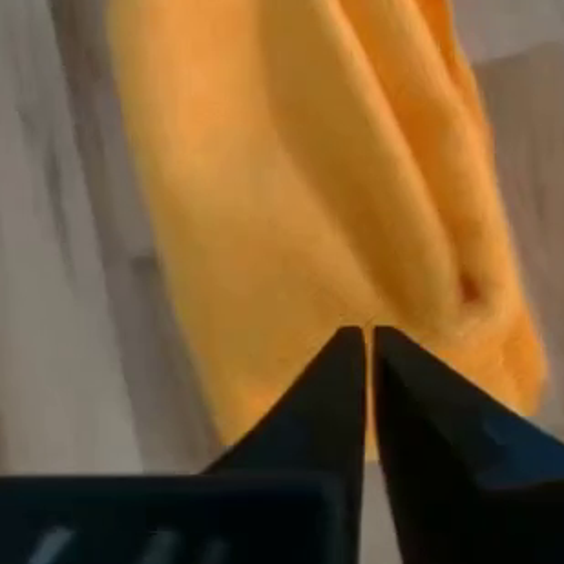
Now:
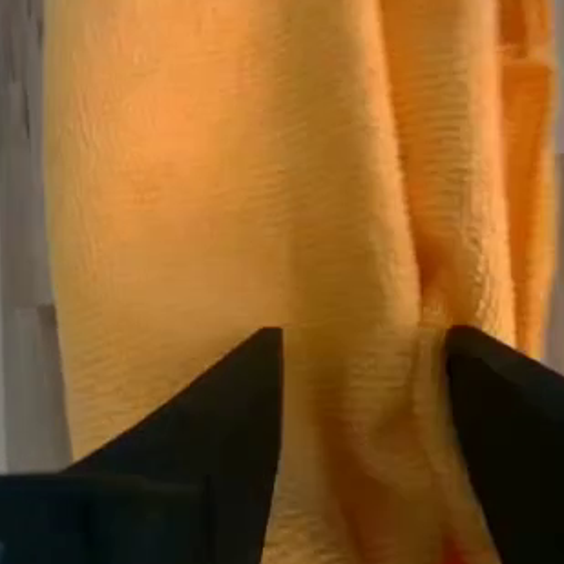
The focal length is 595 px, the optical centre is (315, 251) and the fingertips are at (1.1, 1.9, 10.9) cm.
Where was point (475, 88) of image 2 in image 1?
[401, 13]
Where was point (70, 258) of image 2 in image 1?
[166, 212]
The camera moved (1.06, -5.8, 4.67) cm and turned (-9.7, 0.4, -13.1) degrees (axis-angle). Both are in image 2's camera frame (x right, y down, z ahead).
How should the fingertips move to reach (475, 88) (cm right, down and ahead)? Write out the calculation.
In image 1: (401, 13)
Lens distortion: small
With the camera's turn undone = (401, 13) rotated by (9.7, -0.4, 13.1) degrees = (472, -84)
Shift in y = -84 - 88 = -172 px
Pixels from centre = -84 - 251 = -335 px
Depth = (focal length × move down - pixels from centre × move ahead) / shift = (595 × (-5.8) - (-335) × 4.67) / (-172) = (-3451 - (-1564.45)) / (-172) = -1886.55 / (-172) = 11.0 cm
Right of the camera = (x - centre x) × depth / focal length = (475 - 315) × 11.0 / 595 = 3.0 cm
Down from the camera = (y - centre y) × depth / focal length = (88 - 251) × 11.0 / 595 = -3.0 cm
From the fingertips = (right, down, depth) - fingertips = (3.0, -3.0, 11.0) - (1.1, 1.9, 10.9) = (1.9, -4.9, 0.1) cm
Between the fingers? no
